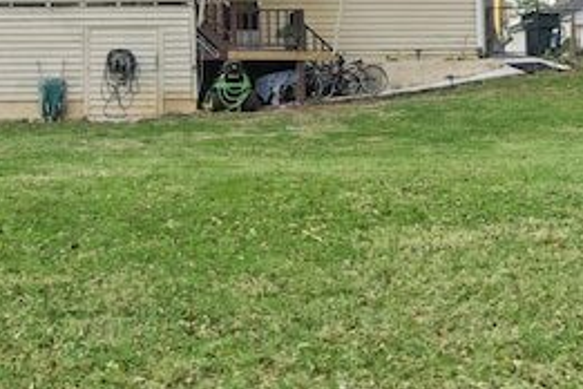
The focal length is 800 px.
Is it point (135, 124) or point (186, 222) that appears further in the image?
point (135, 124)

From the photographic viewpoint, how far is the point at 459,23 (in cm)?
1707

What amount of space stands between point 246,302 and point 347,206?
223cm

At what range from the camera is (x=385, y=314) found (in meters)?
3.99

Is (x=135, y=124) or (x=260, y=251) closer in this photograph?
(x=260, y=251)

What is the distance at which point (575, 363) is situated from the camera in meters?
3.53

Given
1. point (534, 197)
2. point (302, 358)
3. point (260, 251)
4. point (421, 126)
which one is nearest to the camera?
point (302, 358)

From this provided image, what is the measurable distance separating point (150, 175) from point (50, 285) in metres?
3.31

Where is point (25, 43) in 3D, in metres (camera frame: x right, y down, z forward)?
(-4.49, -2.53, 12.90)

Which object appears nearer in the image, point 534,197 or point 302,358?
point 302,358

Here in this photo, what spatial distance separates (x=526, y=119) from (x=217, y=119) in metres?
4.35

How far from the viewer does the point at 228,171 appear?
7721mm

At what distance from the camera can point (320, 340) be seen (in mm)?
3622

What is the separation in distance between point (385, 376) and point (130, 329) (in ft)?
3.64

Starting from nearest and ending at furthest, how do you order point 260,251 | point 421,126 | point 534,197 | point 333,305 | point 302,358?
point 302,358 < point 333,305 < point 260,251 < point 534,197 < point 421,126

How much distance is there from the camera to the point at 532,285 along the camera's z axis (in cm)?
447

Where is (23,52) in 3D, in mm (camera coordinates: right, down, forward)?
(-4532, -2379, 12916)

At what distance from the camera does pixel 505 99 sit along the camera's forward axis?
13681 millimetres

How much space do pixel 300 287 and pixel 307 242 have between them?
2.91ft

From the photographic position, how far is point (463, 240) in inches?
210

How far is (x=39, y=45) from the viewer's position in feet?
42.5

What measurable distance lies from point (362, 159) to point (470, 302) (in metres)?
4.54

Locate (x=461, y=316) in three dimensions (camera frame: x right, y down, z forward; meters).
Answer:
(0.74, 0.53, 4.00)
